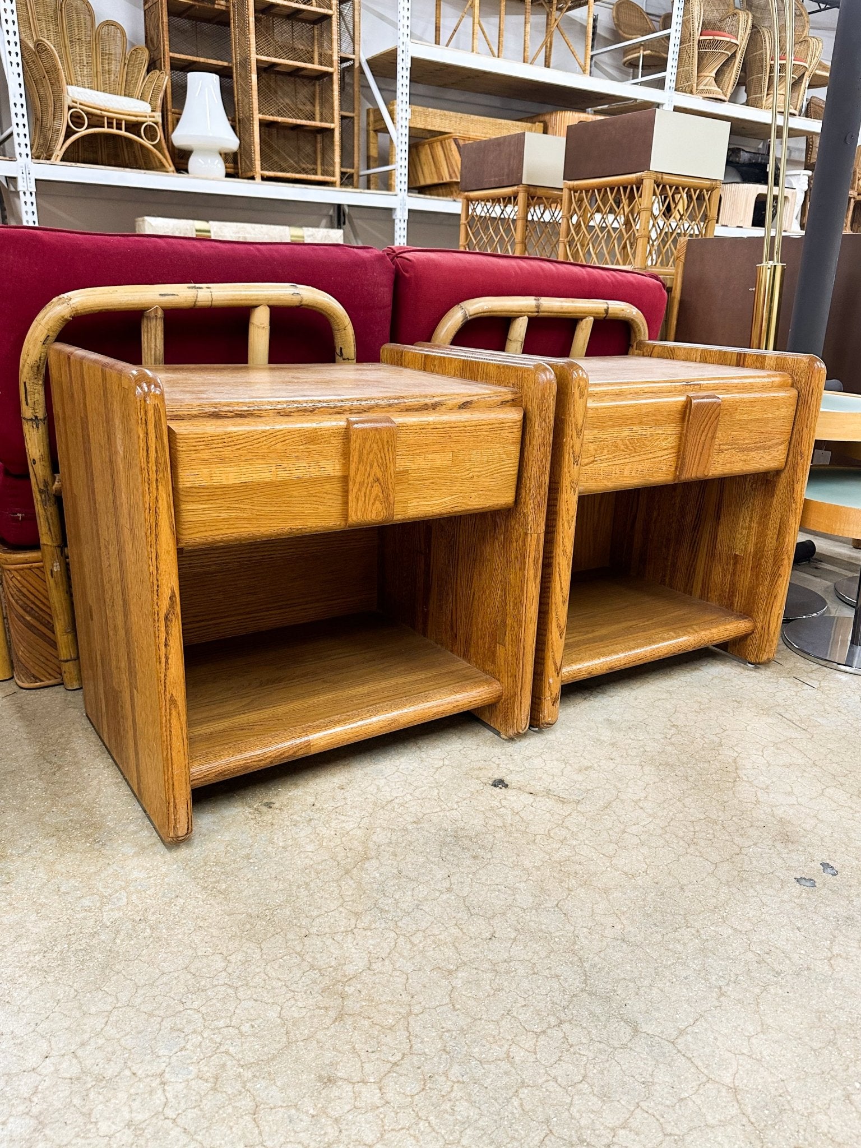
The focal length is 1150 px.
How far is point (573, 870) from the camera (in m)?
1.566
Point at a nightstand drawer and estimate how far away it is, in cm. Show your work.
Location: (340, 472)
Edges: (175, 486), (519, 455)
Apparent size = √((519 - 175)² + (486 - 455)²) = 345 px
Real size ≈ 46.3 cm
Distance from the camera = focal length · real size / apparent size = 1150 · 46.3 / 345 = 154.3 cm
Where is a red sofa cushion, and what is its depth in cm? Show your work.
Location: (513, 277)
Edges: (396, 288), (665, 306)
Apparent size = √((665 - 396)² + (306 - 288)²) = 270 px
Real size ≈ 52.5 cm
Distance from the camera = focal length · real size / apparent size = 1150 · 52.5 / 270 = 223.6 cm
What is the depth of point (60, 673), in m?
2.019
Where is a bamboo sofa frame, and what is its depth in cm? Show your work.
Location: (148, 356)
Edges: (38, 524), (221, 283)
Apparent size = √((221 - 38)² + (524 - 283)²) = 303 px
Real size ≈ 48.6 cm
Distance from the camera = focal length · real size / apparent size = 1150 · 48.6 / 303 = 184.5 cm
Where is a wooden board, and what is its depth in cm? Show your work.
Location: (125, 574)
Edges: (91, 353), (166, 839)
Apparent size = √((166 - 91)² + (839 - 353)²) = 492 px
Real size ≈ 65.9 cm
Distance from the camera = focal length · real size / apparent size = 1150 · 65.9 / 492 = 154.0 cm
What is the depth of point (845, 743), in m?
1.904
